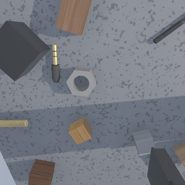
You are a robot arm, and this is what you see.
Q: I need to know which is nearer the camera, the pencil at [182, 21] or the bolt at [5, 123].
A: The pencil
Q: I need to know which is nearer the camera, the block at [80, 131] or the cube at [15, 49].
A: The cube
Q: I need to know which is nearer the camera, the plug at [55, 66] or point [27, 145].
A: The plug at [55, 66]
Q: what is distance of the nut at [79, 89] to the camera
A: ~26.8 cm
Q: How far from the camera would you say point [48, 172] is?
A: ~30.6 cm
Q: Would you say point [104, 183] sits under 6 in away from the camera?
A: No
